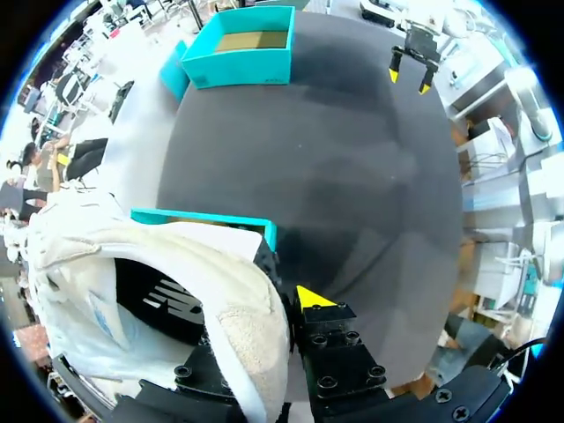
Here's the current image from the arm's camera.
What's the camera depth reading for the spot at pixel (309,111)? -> 17.6 in
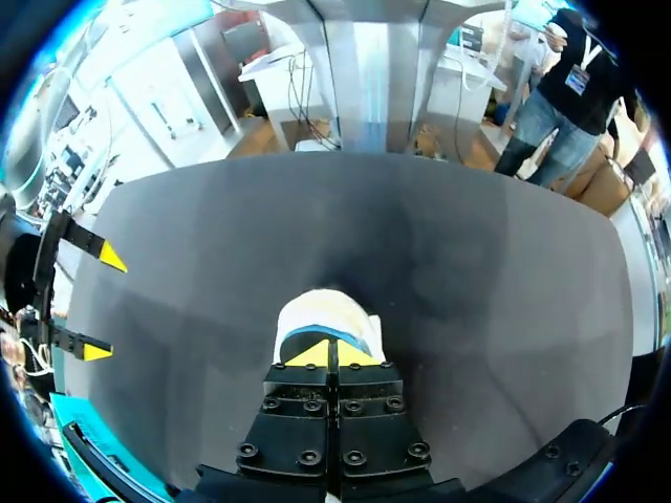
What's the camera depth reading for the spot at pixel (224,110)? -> 57.5 in
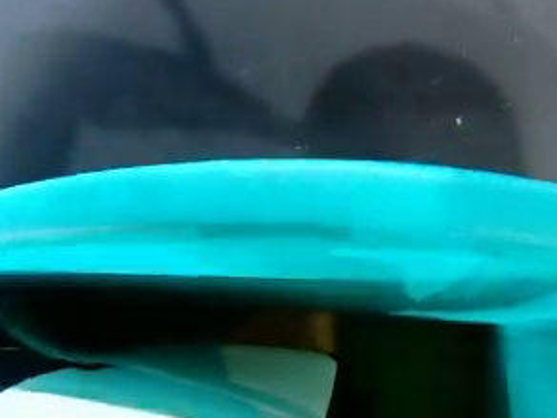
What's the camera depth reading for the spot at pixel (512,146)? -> 7.2 in
